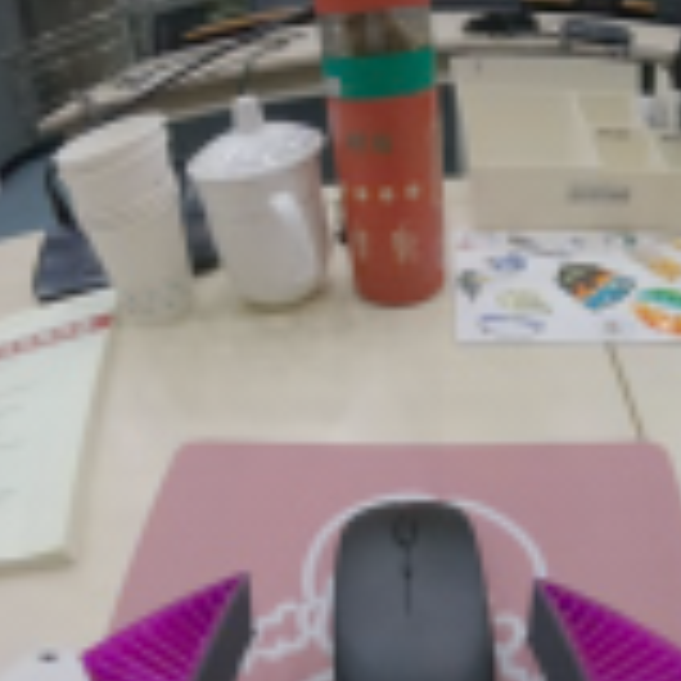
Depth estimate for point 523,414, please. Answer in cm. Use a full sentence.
Point 523,414 appears at a camera distance of 28.4cm.
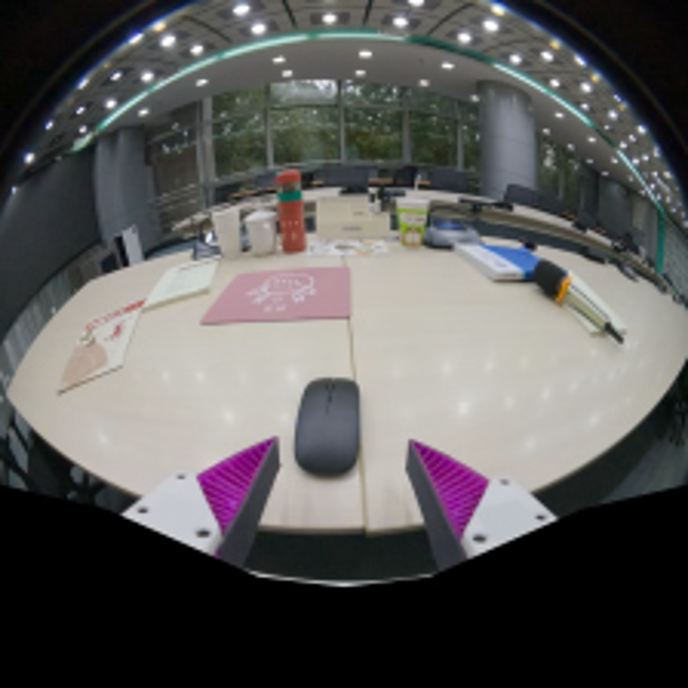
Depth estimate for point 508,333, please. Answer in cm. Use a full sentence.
Point 508,333 appears at a camera distance of 36.7cm.
